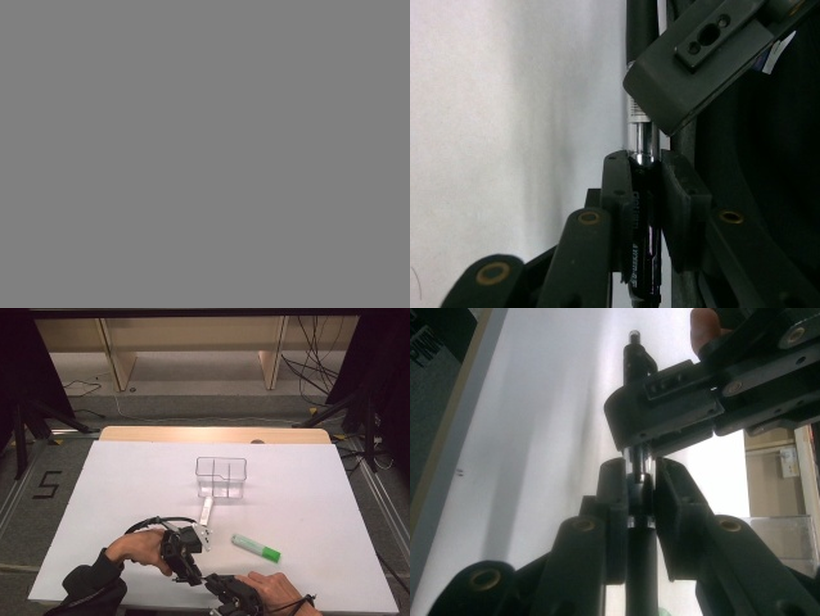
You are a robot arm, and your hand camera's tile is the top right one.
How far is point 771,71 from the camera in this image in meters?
0.25

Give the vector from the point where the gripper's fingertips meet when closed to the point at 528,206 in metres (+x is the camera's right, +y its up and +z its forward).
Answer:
(-0.054, -0.018, 0.023)

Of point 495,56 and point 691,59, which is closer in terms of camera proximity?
point 691,59

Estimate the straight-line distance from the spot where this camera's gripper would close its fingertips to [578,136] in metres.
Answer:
0.05

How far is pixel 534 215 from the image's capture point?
0.449ft

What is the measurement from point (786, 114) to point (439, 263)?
269 mm

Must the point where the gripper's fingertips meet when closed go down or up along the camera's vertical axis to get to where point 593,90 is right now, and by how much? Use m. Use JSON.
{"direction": "up", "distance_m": 0.042}

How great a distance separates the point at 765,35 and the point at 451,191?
0.442 ft

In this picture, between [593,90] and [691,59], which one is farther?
[593,90]

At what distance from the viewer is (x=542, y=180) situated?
0.457ft

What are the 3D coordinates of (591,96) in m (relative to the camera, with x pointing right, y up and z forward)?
(-0.013, 0.031, 0.151)

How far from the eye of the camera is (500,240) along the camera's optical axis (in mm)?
131

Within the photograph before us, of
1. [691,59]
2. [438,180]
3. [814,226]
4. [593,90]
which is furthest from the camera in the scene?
[814,226]

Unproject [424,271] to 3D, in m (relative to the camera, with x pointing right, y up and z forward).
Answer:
(-0.082, -0.050, 0.120)

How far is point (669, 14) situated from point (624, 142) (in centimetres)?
8.6

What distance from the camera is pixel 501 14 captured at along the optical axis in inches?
5.47

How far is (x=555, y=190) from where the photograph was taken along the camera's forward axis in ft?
0.46

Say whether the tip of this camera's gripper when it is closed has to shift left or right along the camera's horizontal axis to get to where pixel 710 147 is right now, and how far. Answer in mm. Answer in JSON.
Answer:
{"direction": "right", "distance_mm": 74}

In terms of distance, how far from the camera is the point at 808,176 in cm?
23.0

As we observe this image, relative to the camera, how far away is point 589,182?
5.79 inches

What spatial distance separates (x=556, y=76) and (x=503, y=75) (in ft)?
0.08

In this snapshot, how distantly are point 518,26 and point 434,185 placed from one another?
0.283 feet

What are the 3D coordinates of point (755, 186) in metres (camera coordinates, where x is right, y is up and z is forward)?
(0.128, -0.030, 0.250)

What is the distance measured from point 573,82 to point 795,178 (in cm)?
20.7

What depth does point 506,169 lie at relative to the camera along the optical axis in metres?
0.13

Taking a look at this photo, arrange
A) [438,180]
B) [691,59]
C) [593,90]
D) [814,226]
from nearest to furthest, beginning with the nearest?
1. [691,59]
2. [438,180]
3. [593,90]
4. [814,226]

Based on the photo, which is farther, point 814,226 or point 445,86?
point 814,226
